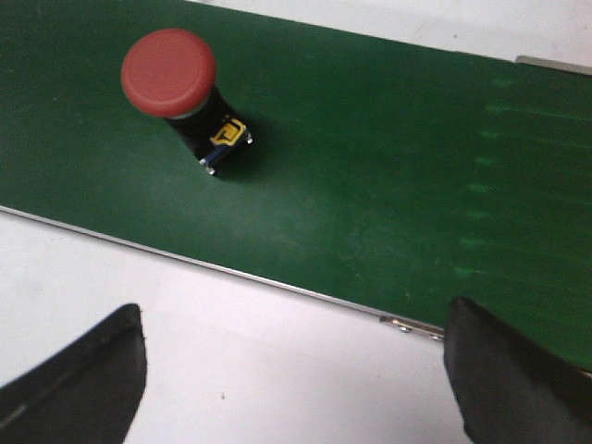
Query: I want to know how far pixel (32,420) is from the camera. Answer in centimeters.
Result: The distance between the lens and pixel (32,420) is 6.8 cm.
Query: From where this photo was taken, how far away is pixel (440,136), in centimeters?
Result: In this image, the depth of pixel (440,136) is roughly 24.1 cm.
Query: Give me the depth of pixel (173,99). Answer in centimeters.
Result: The camera is separated from pixel (173,99) by 16.9 cm.
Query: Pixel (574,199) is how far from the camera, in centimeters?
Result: In camera coordinates, pixel (574,199) has a depth of 22.8 cm.
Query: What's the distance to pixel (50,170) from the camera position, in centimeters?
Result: Along the camera's viewing axis, pixel (50,170) is 25.7 cm out.
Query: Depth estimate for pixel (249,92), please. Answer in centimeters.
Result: Pixel (249,92) has a depth from the camera of 25.7 cm.
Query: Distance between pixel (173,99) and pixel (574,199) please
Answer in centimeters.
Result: The Euclidean distance from pixel (173,99) to pixel (574,199) measures 19.7 cm.
